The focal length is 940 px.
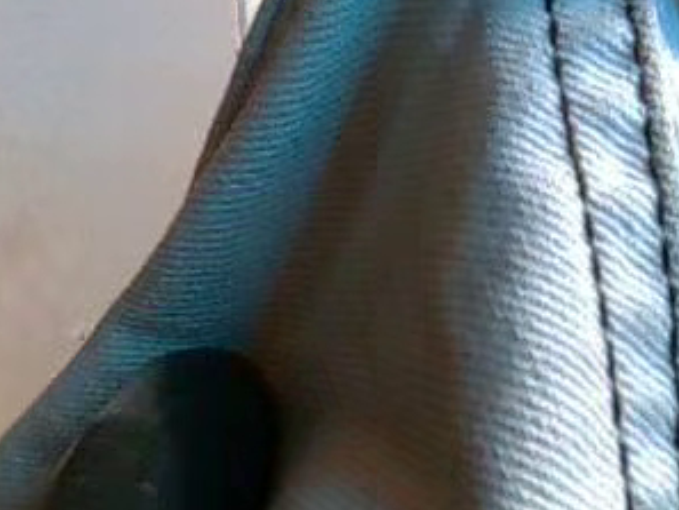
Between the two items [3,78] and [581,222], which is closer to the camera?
[581,222]

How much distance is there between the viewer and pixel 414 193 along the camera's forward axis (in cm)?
7.2

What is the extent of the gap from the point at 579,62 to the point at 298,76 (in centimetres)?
2.9

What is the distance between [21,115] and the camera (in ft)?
1.235

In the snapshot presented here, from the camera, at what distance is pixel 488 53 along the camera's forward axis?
70mm

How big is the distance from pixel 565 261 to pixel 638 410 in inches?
0.44

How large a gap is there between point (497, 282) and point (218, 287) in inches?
1.65

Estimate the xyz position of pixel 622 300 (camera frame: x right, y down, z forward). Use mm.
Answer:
(19, 3, 63)

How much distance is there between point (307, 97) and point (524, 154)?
0.092 ft

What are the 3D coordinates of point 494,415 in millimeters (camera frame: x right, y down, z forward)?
(10, 11, 61)

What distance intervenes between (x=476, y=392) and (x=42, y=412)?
0.057 metres

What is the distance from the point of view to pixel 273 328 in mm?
95

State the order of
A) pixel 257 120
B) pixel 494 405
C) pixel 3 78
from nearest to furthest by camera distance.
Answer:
1. pixel 494 405
2. pixel 257 120
3. pixel 3 78

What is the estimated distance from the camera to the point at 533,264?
0.198 ft

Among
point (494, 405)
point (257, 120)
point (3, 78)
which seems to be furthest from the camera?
point (3, 78)

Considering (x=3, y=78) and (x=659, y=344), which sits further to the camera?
(x=3, y=78)

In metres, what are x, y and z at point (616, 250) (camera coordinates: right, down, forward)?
(0.019, 0.000, 0.064)

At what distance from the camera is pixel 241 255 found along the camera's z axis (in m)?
0.095

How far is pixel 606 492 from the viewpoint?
0.060 m

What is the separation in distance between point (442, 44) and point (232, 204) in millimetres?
29

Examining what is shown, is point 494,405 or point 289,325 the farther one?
point 289,325

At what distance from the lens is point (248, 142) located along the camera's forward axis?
0.092 m

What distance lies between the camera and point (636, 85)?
6.7 centimetres
